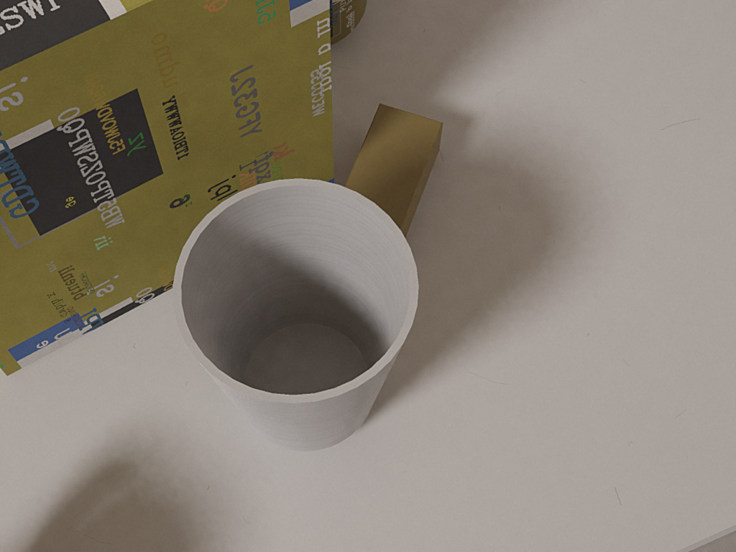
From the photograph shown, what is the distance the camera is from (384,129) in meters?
0.53

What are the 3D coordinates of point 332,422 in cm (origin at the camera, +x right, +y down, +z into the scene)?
(-1.4, 5.8, 43.5)

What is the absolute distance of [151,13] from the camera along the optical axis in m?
0.35

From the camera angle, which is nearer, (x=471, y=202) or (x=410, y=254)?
(x=410, y=254)

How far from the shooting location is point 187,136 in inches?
16.70

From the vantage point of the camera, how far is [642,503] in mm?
484

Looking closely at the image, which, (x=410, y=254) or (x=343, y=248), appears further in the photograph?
(x=343, y=248)

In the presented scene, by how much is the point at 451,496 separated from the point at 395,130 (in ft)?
0.57

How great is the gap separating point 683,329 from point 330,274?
0.17 m

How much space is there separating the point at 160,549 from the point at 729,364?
0.27 meters

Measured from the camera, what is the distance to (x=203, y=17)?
0.37 metres

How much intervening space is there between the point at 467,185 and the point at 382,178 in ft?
0.17

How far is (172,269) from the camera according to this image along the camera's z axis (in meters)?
0.51

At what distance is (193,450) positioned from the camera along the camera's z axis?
1.609ft

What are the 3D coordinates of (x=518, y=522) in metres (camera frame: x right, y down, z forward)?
(0.065, 0.106, 0.479)

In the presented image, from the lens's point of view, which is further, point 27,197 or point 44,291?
point 44,291

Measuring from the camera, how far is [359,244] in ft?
1.45
